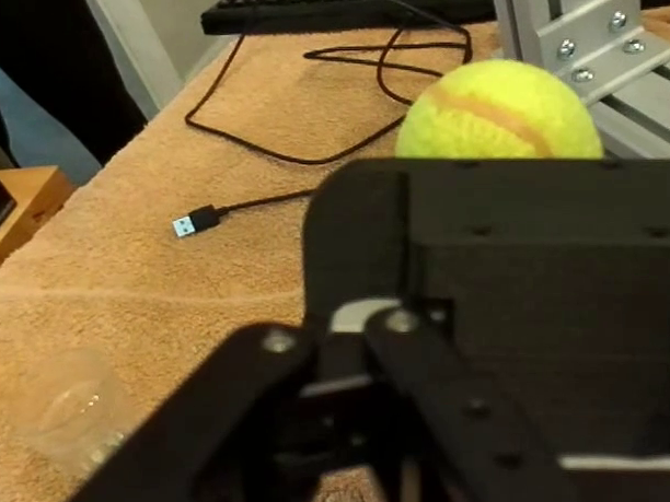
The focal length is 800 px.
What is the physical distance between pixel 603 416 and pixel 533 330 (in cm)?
1.9

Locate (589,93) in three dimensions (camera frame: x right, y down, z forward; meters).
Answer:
(0.152, -0.094, 0.466)

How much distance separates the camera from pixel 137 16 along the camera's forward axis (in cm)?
213.6

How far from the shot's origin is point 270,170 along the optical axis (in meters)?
0.586

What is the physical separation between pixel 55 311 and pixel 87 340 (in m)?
0.036

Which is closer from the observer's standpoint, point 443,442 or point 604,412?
point 443,442

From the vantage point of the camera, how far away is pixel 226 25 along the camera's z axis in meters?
0.771

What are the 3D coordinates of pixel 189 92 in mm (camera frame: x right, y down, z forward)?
(-127, -141, 711)

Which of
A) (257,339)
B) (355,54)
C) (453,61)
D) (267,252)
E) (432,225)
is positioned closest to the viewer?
(257,339)

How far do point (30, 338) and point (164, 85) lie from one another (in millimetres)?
1820

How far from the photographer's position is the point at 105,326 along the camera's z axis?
20.13 inches

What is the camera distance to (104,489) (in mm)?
93

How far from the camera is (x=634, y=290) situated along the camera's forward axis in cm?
13.4

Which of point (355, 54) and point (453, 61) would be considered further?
point (355, 54)

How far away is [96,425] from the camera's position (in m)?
0.410

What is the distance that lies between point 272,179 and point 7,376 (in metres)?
0.210

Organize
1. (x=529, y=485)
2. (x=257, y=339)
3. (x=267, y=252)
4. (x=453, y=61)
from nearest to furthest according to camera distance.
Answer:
1. (x=529, y=485)
2. (x=257, y=339)
3. (x=267, y=252)
4. (x=453, y=61)

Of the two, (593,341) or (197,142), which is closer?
(593,341)

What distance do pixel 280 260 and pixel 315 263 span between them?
351 millimetres

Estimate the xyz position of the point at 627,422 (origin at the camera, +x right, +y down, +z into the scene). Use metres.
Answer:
(0.050, 0.029, 0.136)

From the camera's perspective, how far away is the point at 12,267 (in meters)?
0.598

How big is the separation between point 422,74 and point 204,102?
195mm

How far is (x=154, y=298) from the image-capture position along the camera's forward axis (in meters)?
0.509
